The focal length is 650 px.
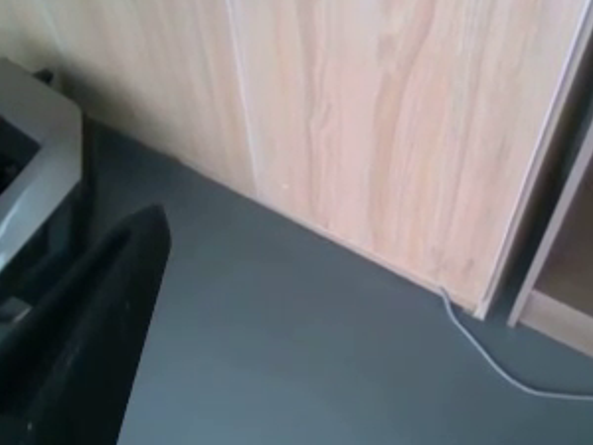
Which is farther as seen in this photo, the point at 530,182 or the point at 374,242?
the point at 374,242

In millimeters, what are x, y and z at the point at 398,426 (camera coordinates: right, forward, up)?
(169, 1068, -337)

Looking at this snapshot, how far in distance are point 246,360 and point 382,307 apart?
0.264m

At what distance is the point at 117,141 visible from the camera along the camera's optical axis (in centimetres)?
147.7

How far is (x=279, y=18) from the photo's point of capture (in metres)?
0.865

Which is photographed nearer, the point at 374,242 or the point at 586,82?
the point at 586,82

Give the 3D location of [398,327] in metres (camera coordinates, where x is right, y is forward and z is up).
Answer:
(0.186, 1.175, -0.191)

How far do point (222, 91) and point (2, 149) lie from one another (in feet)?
1.274

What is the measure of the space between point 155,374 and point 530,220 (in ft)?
2.204

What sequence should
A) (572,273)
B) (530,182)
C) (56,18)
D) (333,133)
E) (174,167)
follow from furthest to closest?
(174,167) → (56,18) → (572,273) → (333,133) → (530,182)

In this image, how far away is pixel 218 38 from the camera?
0.959m

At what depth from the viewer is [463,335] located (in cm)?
116.0

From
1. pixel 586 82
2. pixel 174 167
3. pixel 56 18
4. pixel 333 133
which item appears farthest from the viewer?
pixel 174 167

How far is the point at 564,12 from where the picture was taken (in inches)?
25.21

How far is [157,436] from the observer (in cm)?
108.1

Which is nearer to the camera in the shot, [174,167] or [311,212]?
[311,212]

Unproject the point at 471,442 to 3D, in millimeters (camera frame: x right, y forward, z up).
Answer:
(287, 1045, -360)

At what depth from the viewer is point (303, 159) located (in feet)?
3.464

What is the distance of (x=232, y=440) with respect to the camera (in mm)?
1069

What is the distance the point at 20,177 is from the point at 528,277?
2.668ft

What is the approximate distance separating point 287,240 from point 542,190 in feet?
1.764

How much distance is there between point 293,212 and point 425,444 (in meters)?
0.456

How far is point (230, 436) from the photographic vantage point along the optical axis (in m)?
1.074
